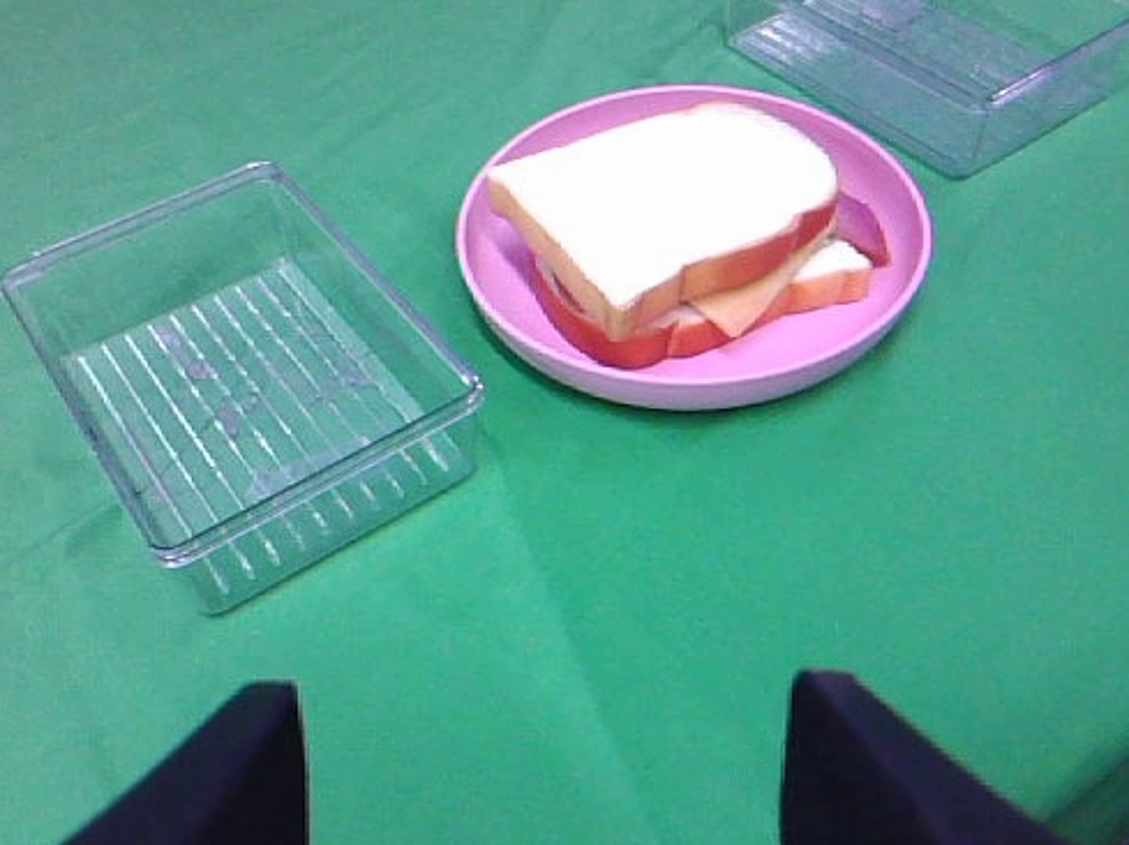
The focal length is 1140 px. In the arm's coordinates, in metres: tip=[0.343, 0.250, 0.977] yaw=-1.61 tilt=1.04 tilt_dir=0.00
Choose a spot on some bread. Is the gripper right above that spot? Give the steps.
Bread: pixel (659, 213)
Spot straight below the gripper: below the picture
Gap right in the picture ≈ 0.043 m
Gap up in the picture ≈ 0.336 m
Picture right, in the arm's axes = (cos(yaw), sin(yaw)) = (cos(-1.61), sin(-1.61)) = (-0.039, -0.999)
Picture up, in the arm's axes = (-sin(yaw), cos(yaw)) = (0.999, -0.039)
Move = gap right · picture right + gap up · picture up = 0.043 · (-0.039, -0.999) + 0.336 · (0.999, -0.039) = (0.334, -0.056) m
Goal = tip + move = (0.343, 0.250) + (0.334, -0.056) = (0.677, 0.194) m
Distance to move = √(0.334² + (-0.056)²) = 0.339 m
Lined up (within 0.02 m)? 0.339 ≥ 0.02, so no
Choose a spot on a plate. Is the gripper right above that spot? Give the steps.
Plate: pixel (806, 347)
Spot straight below the gripper: below the picture
Gap right in the picture ≈ 0.106 m
Gap up in the picture ≈ 0.298 m
Picture right, in the arm's axes = (cos(yaw), sin(yaw)) = (cos(-1.61), sin(-1.61)) = (-0.039, -0.999)
Picture up, in the arm's axes = (-sin(yaw), cos(yaw)) = (0.999, -0.039)
Move = gap right · picture right + gap up · picture up = 0.106 · (-0.039, -0.999) + 0.298 · (0.999, -0.039) = (0.294, -0.118) m
Goal = tip + move = (0.343, 0.250) + (0.294, -0.118) = (0.637, 0.132) m
Distance to move = √(0.294² + (-0.118)²) = 0.317 m
Lined up (within 0.02 m)? 0.317 ≥ 0.02, so no
